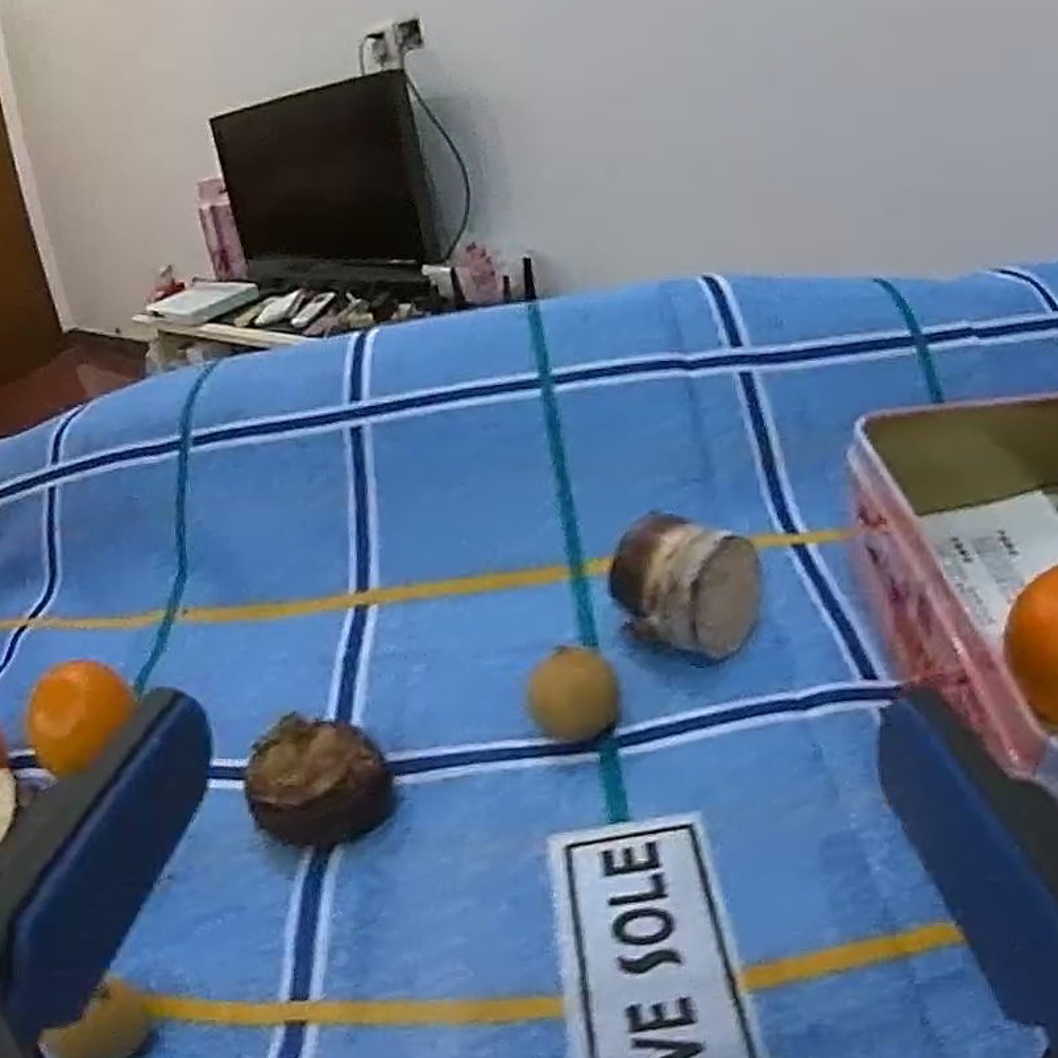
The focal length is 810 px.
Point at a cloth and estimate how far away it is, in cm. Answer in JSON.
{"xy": [340, 526], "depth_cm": 30.2}
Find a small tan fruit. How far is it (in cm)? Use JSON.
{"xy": [575, 693], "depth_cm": 20.8}
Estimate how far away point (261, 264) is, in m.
2.104
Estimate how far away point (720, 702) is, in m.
0.216
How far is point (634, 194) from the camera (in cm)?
147.6
